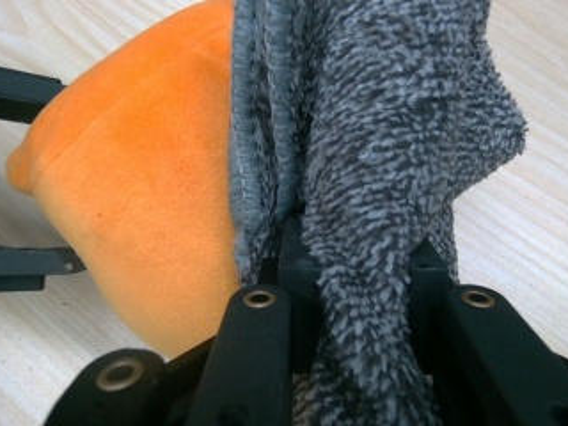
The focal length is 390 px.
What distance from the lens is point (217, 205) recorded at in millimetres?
98

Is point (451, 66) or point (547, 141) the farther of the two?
point (547, 141)

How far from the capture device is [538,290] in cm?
18.4

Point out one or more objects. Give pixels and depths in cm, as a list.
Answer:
- fuzzy grey cloth [380,134]: 7.4 cm
- plush [139,197]: 11.7 cm

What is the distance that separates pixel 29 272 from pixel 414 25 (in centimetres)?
13.7

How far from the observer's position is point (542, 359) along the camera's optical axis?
0.174ft

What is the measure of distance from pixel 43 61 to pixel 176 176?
0.164m

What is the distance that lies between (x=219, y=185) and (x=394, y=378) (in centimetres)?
5.9

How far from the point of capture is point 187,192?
0.108 meters

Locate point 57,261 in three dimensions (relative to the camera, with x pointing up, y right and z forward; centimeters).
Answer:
(-1.7, -7.7, 13.6)

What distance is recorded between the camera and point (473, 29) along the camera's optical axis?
81mm

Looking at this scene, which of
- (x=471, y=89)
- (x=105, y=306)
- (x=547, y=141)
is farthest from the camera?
(x=547, y=141)

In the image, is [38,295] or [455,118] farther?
[38,295]

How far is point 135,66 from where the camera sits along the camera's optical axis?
0.120 metres

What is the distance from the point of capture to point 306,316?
77 millimetres

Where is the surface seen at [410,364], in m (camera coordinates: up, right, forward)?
(-0.028, 0.024, 0.070)

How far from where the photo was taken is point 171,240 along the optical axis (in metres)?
0.117

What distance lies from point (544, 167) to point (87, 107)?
221 millimetres
